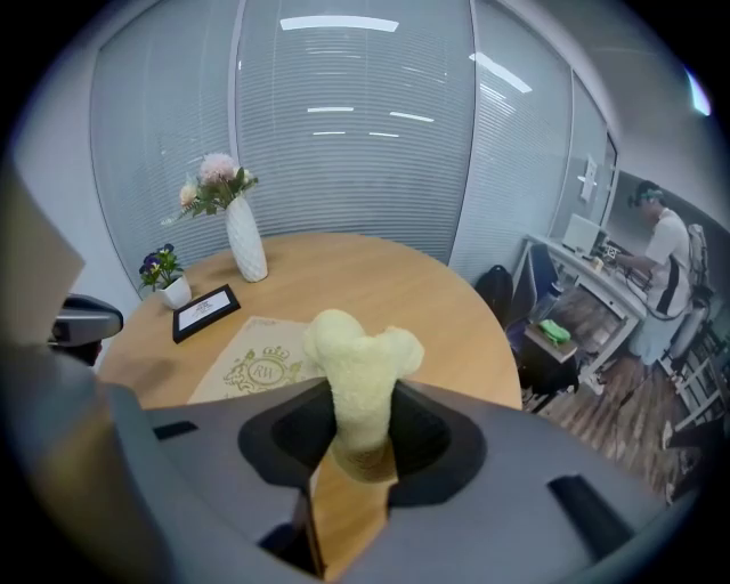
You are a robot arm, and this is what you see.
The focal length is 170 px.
[INFO] closer: point (430, 264) or point (284, 395): point (284, 395)
[INFO] distance point (430, 264) to the pale yellow fluffy cloth seen at (359, 343) (centimetres): 46.4
[INFO] dist point (299, 276) to point (378, 382) (centimetres): 38.9
[INFO] the pale yellow fluffy cloth seen at (359, 343) range from camera (centimetres): 9.1
[INFO] point-to-point distance point (473, 233)–point (274, 381) (centimetres): 120.1
[INFO] larger camera distance point (473, 233) or point (274, 381): point (473, 233)
[INFO] point (299, 276) vs point (378, 382) nearer camera: point (378, 382)
